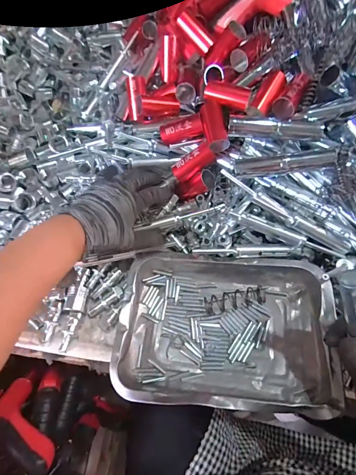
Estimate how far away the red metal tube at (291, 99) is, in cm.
41.1
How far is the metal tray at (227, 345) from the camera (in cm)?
36.4
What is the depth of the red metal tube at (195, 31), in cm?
42.7
